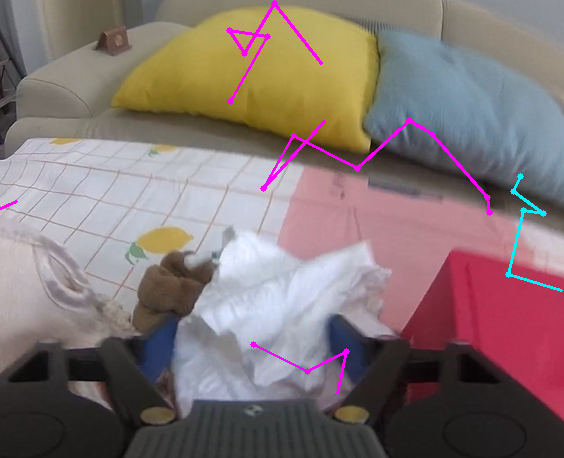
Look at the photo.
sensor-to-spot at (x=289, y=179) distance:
39.3cm
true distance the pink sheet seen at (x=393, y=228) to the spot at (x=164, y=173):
27.9cm
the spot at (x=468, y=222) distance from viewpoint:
35.6cm
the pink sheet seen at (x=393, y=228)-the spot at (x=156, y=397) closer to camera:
the spot at (x=156, y=397)
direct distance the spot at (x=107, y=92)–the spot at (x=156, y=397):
75.9cm
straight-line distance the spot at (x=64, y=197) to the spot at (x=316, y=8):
96.0cm
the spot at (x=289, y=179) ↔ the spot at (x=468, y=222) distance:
22.6cm
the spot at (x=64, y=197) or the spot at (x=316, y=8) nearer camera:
the spot at (x=64, y=197)
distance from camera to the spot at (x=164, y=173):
39.2cm
